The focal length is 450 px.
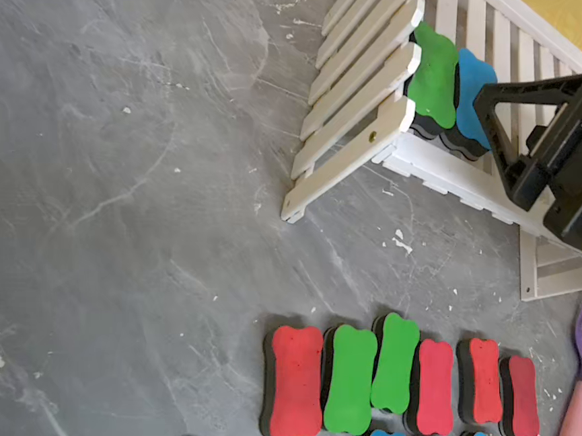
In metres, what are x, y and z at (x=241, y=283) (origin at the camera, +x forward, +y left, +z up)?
(0.355, 0.032, -0.045)

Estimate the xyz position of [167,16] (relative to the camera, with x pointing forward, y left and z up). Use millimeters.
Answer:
(392, 90, 149)

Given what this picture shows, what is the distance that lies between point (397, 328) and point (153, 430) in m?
0.184

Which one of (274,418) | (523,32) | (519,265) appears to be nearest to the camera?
(274,418)

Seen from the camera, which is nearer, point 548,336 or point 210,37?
point 210,37

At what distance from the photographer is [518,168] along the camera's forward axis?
0.685 ft

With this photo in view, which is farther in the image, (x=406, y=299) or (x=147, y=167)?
(x=406, y=299)

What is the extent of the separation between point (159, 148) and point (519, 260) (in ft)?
1.260

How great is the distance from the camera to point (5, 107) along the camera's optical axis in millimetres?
334

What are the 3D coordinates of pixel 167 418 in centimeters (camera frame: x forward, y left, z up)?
(31.6, 7.1, -11.7)

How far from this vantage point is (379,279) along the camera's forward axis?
15.78 inches

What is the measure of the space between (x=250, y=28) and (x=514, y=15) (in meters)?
0.237

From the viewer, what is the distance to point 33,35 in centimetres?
35.2

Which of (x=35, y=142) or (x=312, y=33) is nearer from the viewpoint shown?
(x=35, y=142)

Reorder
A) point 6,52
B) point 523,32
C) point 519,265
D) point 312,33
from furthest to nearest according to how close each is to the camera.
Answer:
point 519,265, point 312,33, point 523,32, point 6,52

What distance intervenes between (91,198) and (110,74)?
0.088m

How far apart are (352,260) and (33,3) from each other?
0.281m

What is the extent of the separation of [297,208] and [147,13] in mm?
181

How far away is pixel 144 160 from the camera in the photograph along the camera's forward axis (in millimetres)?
356

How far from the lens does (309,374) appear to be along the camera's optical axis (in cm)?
33.4

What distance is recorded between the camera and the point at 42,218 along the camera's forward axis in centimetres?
32.4

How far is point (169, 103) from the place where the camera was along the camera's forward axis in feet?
1.225

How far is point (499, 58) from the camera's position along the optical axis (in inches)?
13.78
